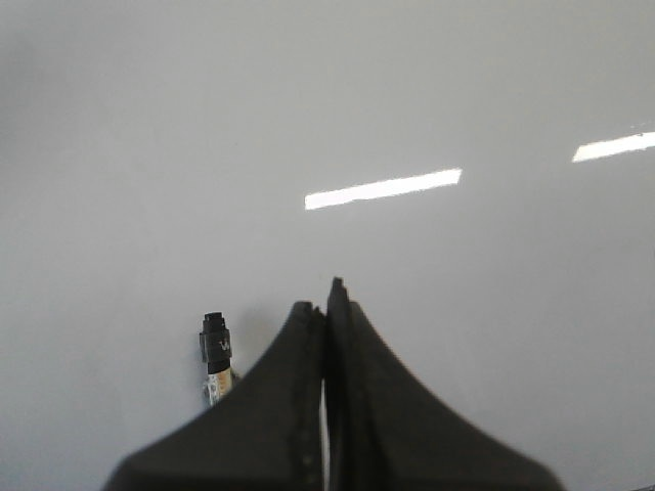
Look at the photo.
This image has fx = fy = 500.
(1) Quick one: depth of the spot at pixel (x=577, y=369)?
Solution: 41.2cm
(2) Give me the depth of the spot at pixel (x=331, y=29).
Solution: 40.6cm
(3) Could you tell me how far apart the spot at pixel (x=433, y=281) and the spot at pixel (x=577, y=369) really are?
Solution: 13.8cm
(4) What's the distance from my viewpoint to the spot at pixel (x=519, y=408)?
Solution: 40.9cm
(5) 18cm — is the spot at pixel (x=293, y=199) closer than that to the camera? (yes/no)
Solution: No
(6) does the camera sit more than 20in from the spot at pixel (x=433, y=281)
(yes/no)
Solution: No
